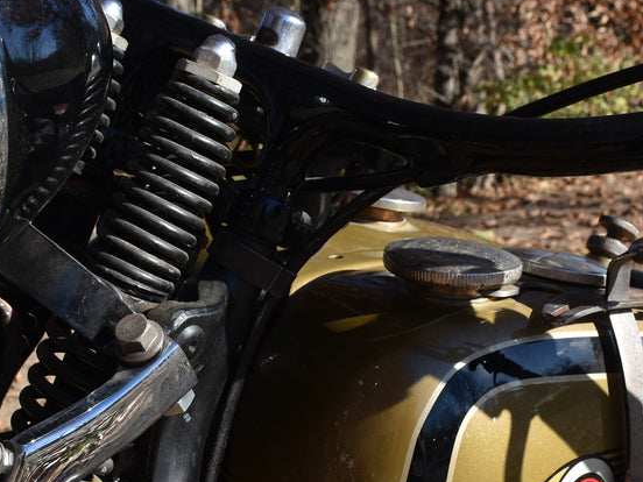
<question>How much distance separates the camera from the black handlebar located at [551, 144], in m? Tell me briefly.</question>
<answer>I'd estimate 0.737 meters.</answer>
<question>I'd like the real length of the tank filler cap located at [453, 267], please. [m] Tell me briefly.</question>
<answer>It's 0.078 meters long.</answer>
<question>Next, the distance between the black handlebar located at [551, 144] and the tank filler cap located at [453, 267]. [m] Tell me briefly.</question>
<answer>About 0.105 meters apart.</answer>
